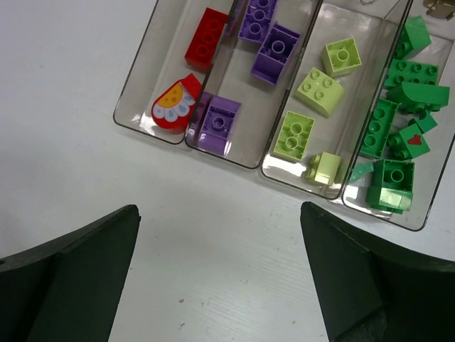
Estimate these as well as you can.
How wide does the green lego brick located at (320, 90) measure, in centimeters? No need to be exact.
4
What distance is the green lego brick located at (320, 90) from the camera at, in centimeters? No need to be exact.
30
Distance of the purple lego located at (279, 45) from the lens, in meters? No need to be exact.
0.29
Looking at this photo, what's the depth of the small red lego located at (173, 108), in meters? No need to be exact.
0.30
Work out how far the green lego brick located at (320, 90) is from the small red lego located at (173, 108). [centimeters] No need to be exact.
16
